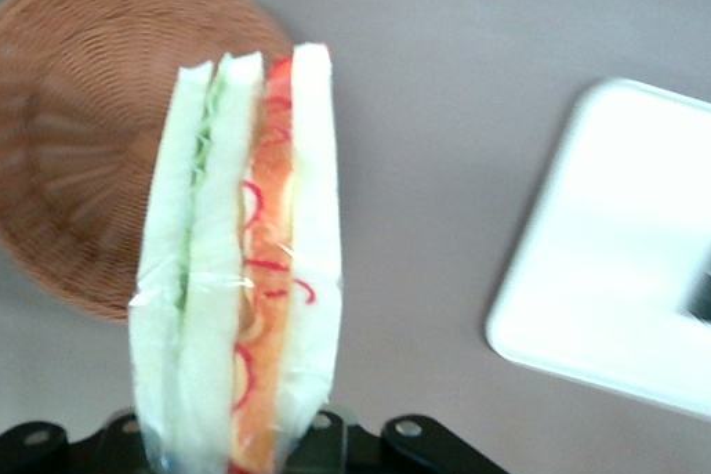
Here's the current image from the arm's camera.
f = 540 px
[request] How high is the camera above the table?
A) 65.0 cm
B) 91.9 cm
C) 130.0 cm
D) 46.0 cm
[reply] D) 46.0 cm
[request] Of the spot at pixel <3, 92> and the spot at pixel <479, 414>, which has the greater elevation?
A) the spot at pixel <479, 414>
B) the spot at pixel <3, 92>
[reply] B) the spot at pixel <3, 92>
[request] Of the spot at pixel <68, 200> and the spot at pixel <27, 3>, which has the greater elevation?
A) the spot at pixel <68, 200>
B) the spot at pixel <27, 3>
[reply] B) the spot at pixel <27, 3>
